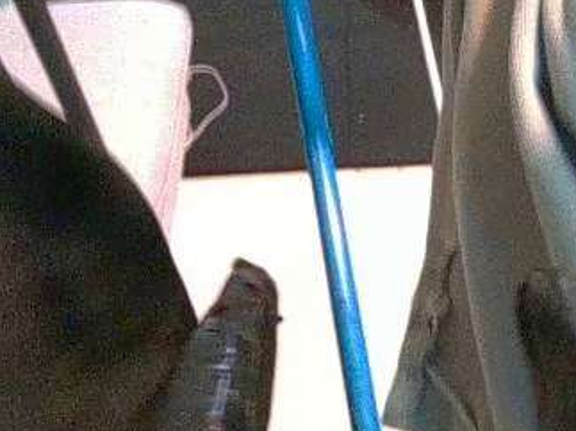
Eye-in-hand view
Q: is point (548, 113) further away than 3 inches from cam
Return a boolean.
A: True
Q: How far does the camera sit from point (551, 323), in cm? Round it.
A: 9 centimetres.
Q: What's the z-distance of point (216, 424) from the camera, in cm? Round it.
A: 7 centimetres.
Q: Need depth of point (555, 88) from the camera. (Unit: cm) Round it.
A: 13 centimetres.
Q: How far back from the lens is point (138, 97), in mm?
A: 891 millimetres.
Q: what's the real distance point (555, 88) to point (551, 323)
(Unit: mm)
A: 56 millimetres.
